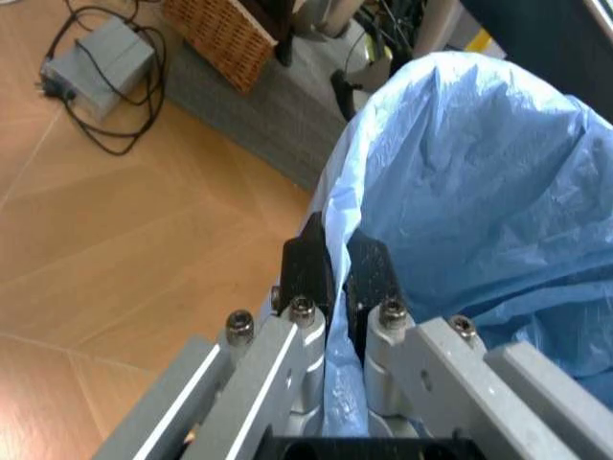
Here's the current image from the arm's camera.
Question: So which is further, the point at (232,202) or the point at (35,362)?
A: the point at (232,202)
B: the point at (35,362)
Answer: A

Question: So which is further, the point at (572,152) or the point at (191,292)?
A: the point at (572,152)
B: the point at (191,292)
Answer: B

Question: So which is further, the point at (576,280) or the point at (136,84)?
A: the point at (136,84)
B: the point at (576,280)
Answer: A

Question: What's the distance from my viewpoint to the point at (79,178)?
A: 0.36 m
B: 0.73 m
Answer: B

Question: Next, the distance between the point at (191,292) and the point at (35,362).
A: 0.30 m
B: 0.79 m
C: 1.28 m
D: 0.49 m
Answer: A

